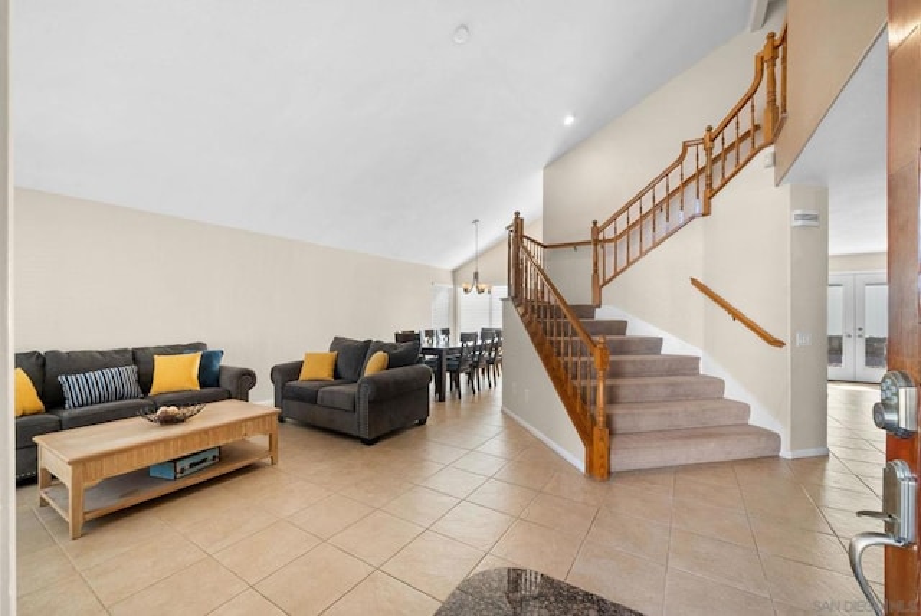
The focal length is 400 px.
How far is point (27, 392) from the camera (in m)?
3.216
